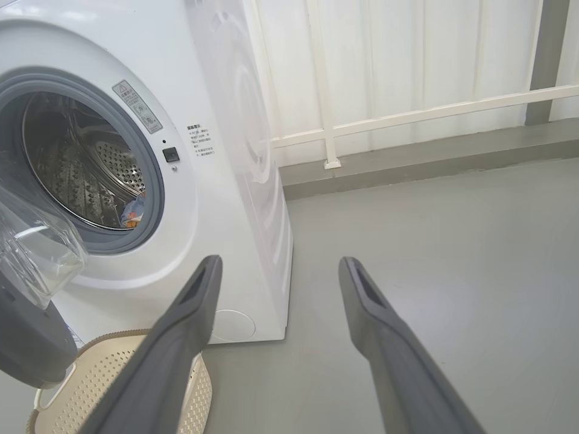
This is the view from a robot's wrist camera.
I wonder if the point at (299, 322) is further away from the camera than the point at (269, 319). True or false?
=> true
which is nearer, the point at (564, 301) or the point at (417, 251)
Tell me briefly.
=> The point at (564, 301), it seems.
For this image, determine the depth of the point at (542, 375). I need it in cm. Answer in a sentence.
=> The point at (542, 375) sits about 50.9 centimeters away.
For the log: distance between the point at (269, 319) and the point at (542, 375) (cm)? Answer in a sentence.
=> The distance is about 50.8 centimeters.
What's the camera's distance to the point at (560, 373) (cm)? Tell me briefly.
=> Depth: 50.6 centimeters.
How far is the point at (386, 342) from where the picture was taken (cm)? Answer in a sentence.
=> The point at (386, 342) sits about 7.2 centimeters away.
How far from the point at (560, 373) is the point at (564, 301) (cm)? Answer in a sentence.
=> My estimate is 19.8 centimeters.
